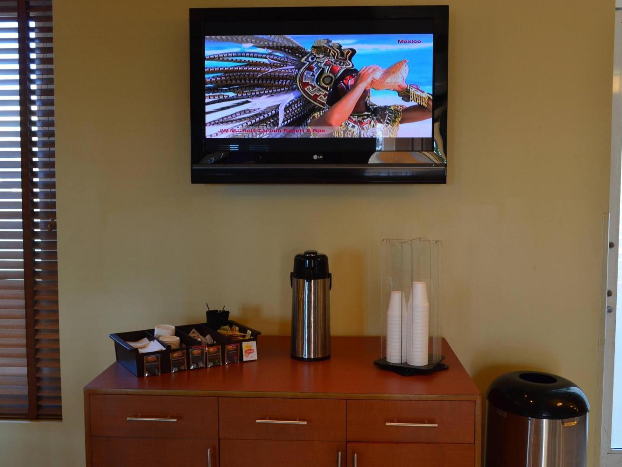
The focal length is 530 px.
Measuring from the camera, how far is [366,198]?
2.24 metres

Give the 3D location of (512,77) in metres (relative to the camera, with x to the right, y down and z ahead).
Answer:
(0.82, -0.64, 2.18)

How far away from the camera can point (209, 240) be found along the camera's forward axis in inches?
89.5

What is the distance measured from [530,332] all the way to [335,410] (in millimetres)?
1042

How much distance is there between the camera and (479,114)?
2.19 m

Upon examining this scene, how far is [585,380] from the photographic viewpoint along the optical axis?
2237mm

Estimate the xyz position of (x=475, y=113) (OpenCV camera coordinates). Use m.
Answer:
(0.67, -0.49, 2.19)

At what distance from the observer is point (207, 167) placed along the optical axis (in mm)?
2105

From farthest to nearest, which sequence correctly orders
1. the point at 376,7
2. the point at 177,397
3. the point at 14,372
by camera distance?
the point at 14,372, the point at 376,7, the point at 177,397

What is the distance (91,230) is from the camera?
7.48 feet

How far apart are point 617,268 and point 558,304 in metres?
0.55

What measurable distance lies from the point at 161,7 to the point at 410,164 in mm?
1227

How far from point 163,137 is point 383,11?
3.37ft

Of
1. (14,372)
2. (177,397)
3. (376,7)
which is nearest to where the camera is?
(177,397)

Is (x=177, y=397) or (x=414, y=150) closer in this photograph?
(x=177, y=397)

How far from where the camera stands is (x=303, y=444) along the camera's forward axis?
167 cm

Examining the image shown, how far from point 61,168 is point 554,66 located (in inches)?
83.0

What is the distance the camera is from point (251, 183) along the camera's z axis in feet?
7.18

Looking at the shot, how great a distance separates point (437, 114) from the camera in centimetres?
208

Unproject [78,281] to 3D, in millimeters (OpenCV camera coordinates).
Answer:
(-1018, 211, 2295)

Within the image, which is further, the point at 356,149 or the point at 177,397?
the point at 356,149

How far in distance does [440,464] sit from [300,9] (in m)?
1.71
